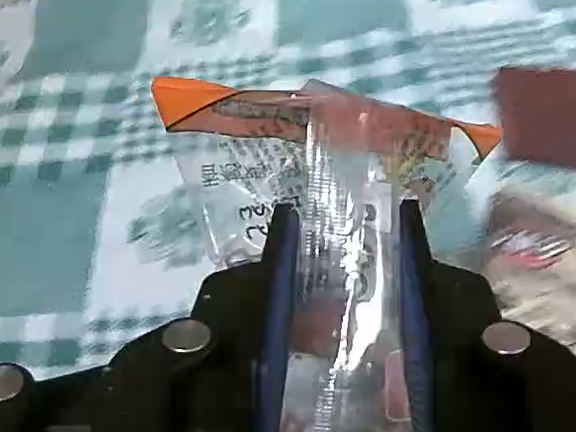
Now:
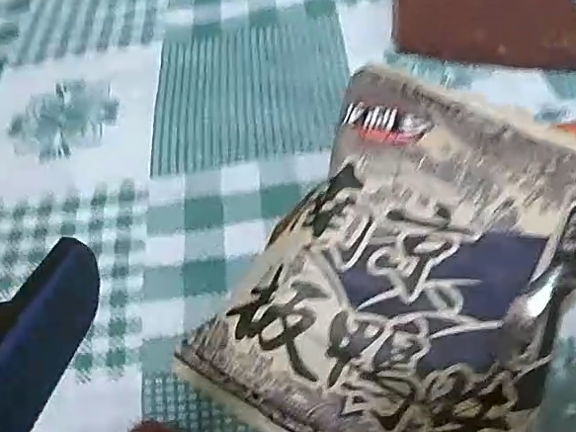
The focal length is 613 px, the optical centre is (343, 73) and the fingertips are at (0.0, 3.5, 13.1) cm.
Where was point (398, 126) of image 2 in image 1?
[543, 247]
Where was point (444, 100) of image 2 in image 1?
[570, 219]
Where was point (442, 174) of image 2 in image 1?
out of view
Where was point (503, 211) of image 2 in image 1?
out of view
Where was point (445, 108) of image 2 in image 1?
[573, 228]
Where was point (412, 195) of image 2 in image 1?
[558, 310]
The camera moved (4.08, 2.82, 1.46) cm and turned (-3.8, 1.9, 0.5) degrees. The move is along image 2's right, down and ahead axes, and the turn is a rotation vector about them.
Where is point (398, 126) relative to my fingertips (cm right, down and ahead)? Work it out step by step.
Same point in image 1: (543, 247)
Lens distortion: too large to triangulate
Estimated depth ~ 17.3 cm
Right of the camera = (x - centre x) * depth / focal length = (398 - 343) * 17.3 / 613 = 1.6 cm
Down from the camera = (y - centre y) * depth / focal length = (126 - 73) * 17.3 / 613 = 1.5 cm
Offset = (right, down, depth) - fingertips = (1.6, 1.5, 17.3) - (0.0, 3.5, 13.1) = (1.6, -2.0, 4.2) cm
Is that point where the fingertips would close? no
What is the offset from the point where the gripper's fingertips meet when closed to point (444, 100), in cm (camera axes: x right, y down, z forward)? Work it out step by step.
Same point in image 1: (570, 219)
Lens distortion: too large to triangulate
Estimated depth ~ 18.5 cm
Right of the camera = (x - centre x) * depth / focal length = (444 - 343) * 18.5 / 613 = 3.0 cm
Down from the camera = (y - centre y) * depth / focal length = (100 - 73) * 18.5 / 613 = 0.8 cm
Offset = (right, down, depth) - fingertips = (3.0, 0.8, 18.5) - (0.0, 3.5, 13.1) = (3.0, -2.7, 5.4) cm
Is that point where the fingertips would close? no
